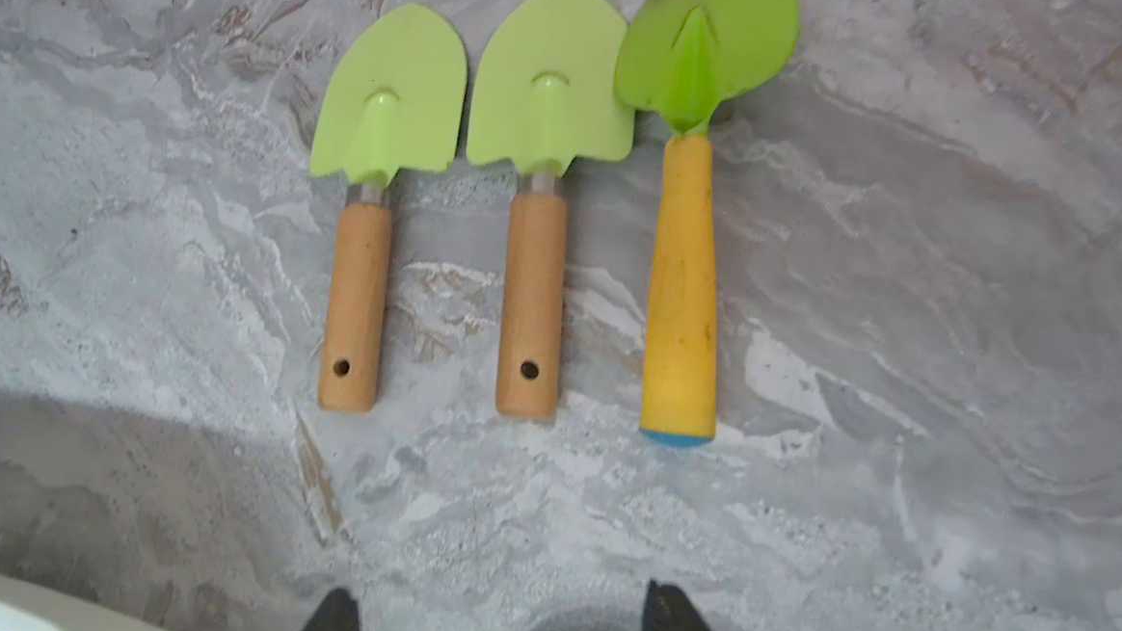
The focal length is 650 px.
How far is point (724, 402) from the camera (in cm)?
23.4
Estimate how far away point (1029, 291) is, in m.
0.22
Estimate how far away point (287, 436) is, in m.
0.27
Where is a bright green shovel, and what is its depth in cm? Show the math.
Position in the image: (387, 125)
Edges: (322, 366), (422, 6)
Size in pixels = sqrt((422 - 322)**2 + (366 - 6)**2) = 374 px
Physical size ~ 17.0 cm
Depth = focal length * physical size / size in pixels = 650 * 17.0 / 374 = 29.5 cm
